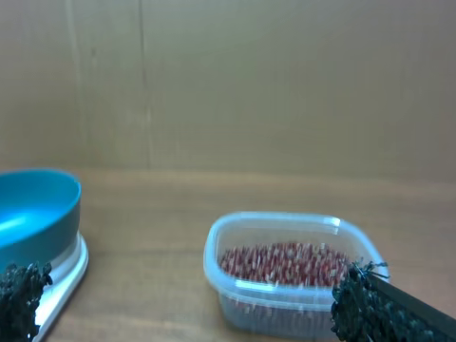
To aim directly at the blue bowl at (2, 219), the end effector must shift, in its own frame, down.
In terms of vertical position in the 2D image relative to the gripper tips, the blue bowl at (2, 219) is further up.
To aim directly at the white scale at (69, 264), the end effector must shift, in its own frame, down.
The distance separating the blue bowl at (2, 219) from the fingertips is 37.7 centimeters.
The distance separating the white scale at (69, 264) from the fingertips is 28.2 centimeters.
